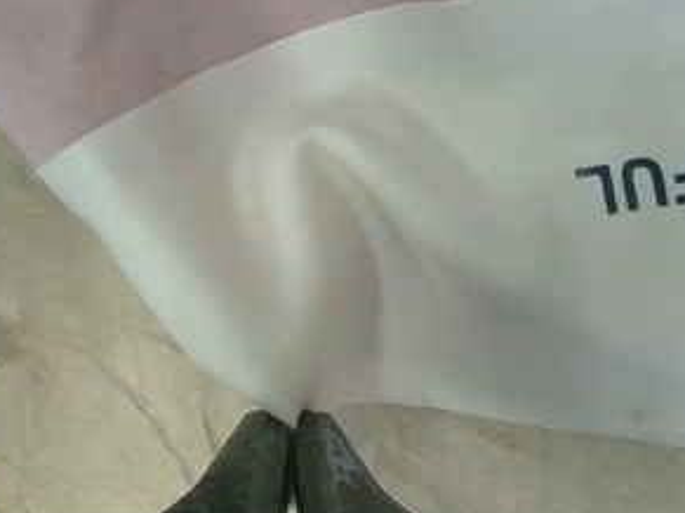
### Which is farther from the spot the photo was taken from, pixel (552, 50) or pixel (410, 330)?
Pixel (410, 330).

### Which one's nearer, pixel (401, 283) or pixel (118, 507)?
Pixel (401, 283).

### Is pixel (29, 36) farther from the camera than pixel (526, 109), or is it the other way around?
Pixel (29, 36).

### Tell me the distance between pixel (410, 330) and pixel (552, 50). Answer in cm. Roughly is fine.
5 cm.

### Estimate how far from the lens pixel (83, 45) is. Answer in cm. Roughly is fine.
17 cm.

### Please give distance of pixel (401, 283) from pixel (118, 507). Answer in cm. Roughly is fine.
10 cm.

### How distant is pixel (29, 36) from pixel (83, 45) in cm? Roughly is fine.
1 cm.

